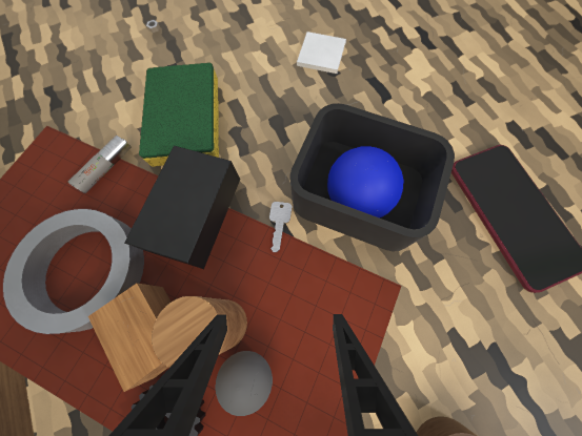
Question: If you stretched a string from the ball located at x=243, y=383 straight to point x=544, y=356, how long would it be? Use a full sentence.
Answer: The distance separating the ball located at x=243, y=383 and point x=544, y=356 is roughly 0.252 m.

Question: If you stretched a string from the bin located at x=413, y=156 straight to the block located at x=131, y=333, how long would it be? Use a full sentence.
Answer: The distance separating the bin located at x=413, y=156 and the block located at x=131, y=333 is roughly 0.285 m.

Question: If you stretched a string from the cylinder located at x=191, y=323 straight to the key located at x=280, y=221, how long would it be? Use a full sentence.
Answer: The distance separating the cylinder located at x=191, y=323 and the key located at x=280, y=221 is roughly 0.131 m.

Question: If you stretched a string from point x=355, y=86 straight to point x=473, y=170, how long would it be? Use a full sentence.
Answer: The distance separating point x=355, y=86 and point x=473, y=170 is roughly 0.161 m.

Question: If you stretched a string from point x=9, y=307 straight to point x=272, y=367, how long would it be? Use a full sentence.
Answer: The distance separating point x=9, y=307 and point x=272, y=367 is roughly 0.222 m.

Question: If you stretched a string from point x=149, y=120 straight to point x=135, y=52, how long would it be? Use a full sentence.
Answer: The distance separating point x=149, y=120 and point x=135, y=52 is roughly 0.133 m.

